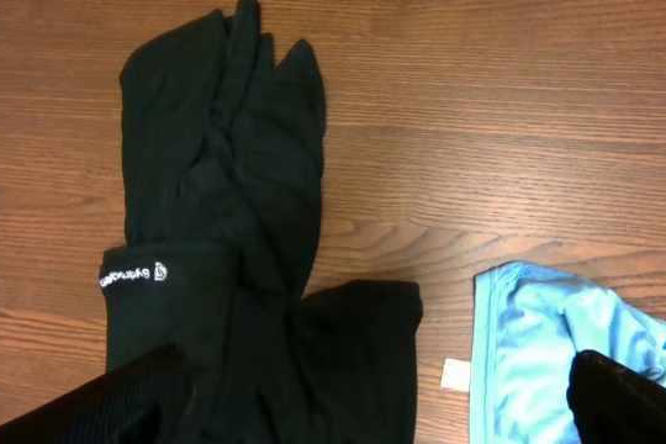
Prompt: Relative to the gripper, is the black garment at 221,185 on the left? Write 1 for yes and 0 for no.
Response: 1

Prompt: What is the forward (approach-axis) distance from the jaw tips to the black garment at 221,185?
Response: Looks like 26.1 centimeters.

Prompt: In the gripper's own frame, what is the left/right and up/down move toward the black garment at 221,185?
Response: Move the gripper 14.1 centimeters left and 5.4 centimeters down.

